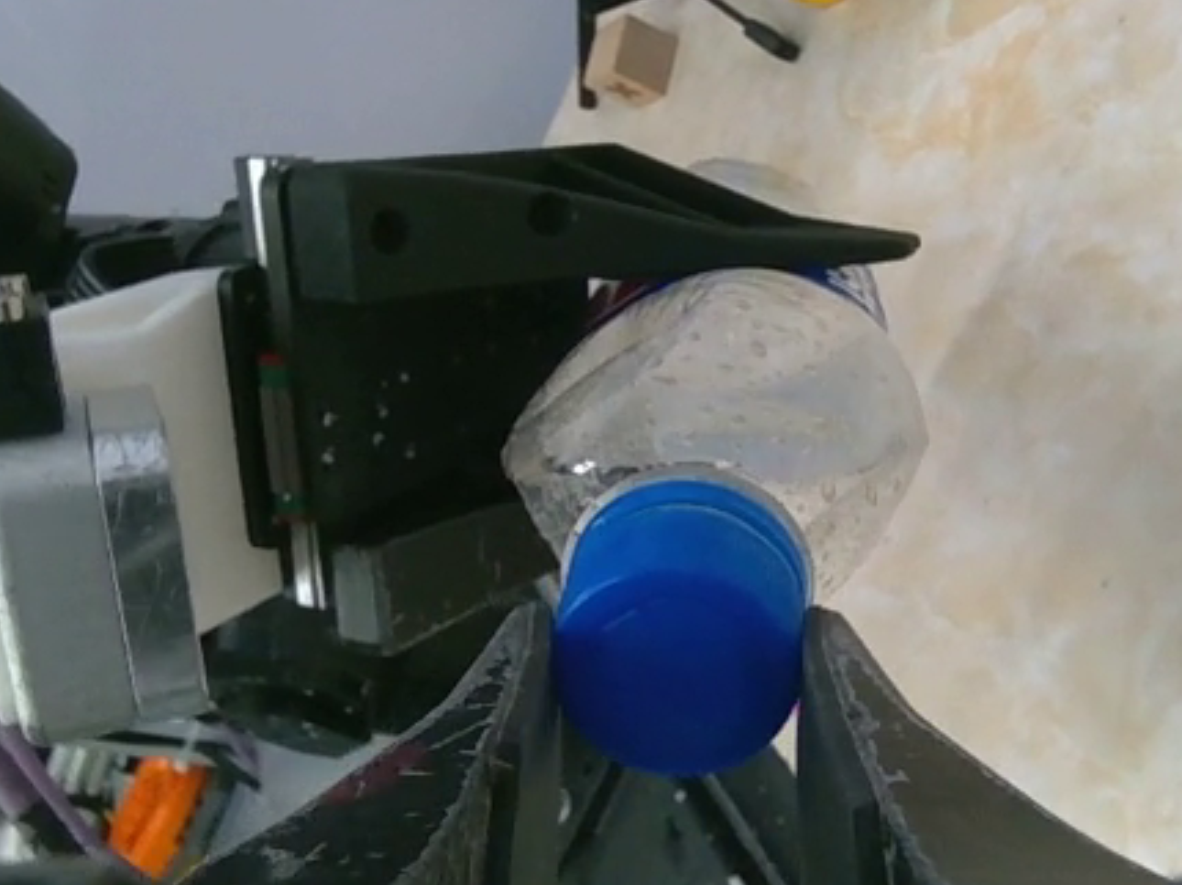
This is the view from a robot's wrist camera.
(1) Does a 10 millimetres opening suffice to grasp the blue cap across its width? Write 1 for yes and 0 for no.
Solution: 0
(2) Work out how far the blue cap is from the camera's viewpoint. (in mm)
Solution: The blue cap sits about 131 millimetres away.
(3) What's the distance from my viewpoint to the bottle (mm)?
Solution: 190 millimetres from the camera.
